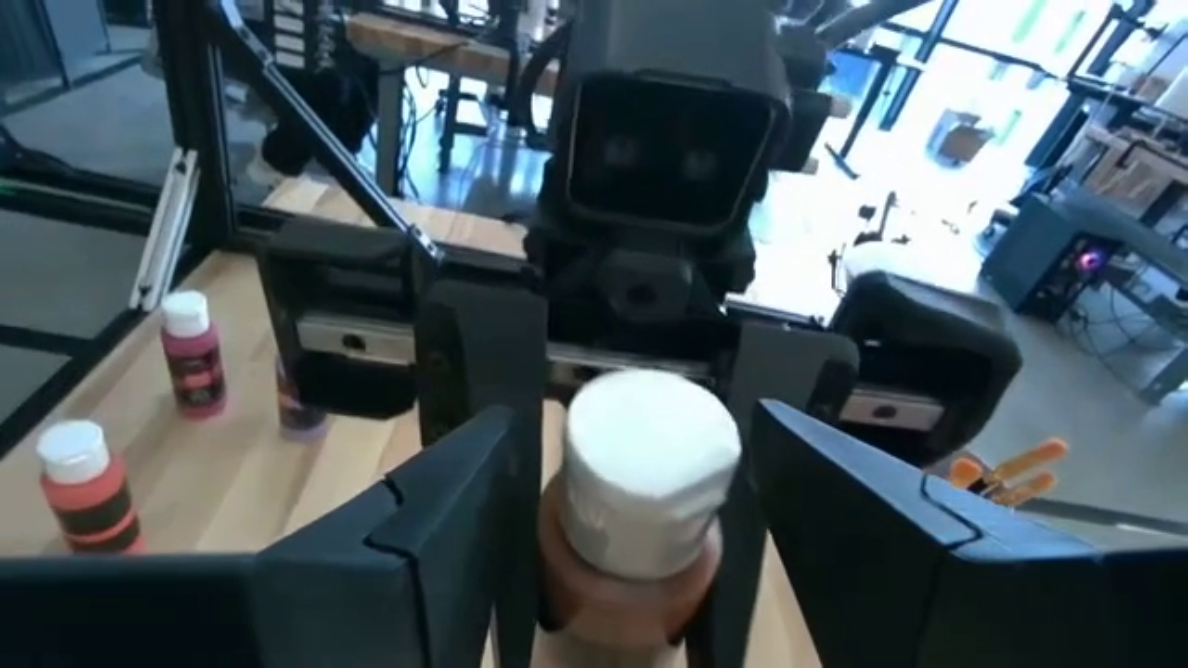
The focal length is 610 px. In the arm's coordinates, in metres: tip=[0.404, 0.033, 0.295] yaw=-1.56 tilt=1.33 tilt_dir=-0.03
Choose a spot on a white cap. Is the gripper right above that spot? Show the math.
White cap: pixel (654, 448)
Spot straight below the gripper: (649, 429)
Offset right in the image ≈ -0.003 m
Offset up in the image ≈ -0.016 m
Image right, in the arm's axes = (cos(yaw), sin(yaw)) = (cos(-1.56), sin(-1.56)) = (0.011, -1.000)
Image up, in the arm's axes = (-sin(yaw), cos(yaw)) = (1.000, 0.011)
Move = offset right × image right + offset up × image up = -0.003 × (0.011, -1.000) + (-0.016) × (1.000, 0.011) = (-0.016, 0.003) m
New position = tip + move = (0.404, 0.033) + (-0.016, 0.003) = (0.388, 0.036) m
Length of the move = √((-0.016)² + 0.003²) = 0.016 m
Lined up (within 0.02 m)? 0.016 < 0.02, so yes
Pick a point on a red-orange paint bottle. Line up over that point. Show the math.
Red-orange paint bottle: pixel (84, 475)
Spot straight below the gripper: (649, 429)
Offset right in the image ≈ -0.244 m
Offset up in the image ≈ 0.135 m, after correcting for the viewing angle (in raw pixels, the point is below the landing spot)
Image right, in the arm's axes = (cos(yaw), sin(yaw)) = (cos(-1.56), sin(-1.56)) = (0.011, -1.000)
Image up, in the arm's axes = (-sin(yaw), cos(yaw)) = (1.000, 0.011)
Move = offset right × image right + offset up × image up = -0.244 × (0.011, -1.000) + 0.135 × (1.000, 0.011) = (0.132, 0.245) m
New position = tip + move = (0.404, 0.033) + (0.132, 0.245) = (0.536, 0.278) m
Length of the move = √(0.132² + 0.245²) = 0.278 m
Lined up before moving (within 0.02 m)? 0.278 ≥ 0.02, so no
